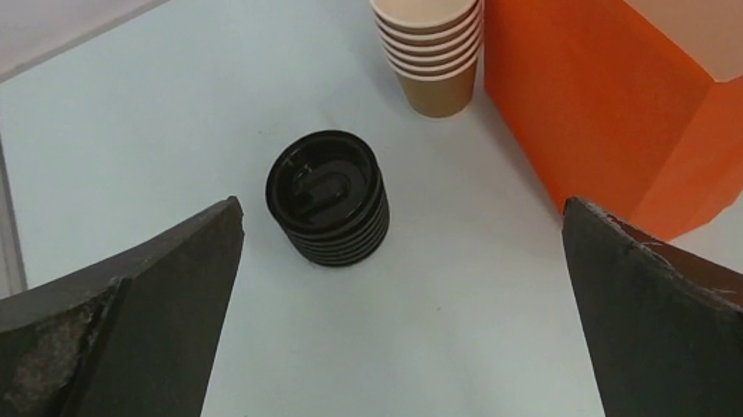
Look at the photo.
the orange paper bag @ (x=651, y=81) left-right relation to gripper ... Right.
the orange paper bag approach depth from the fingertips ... 4.3 inches.
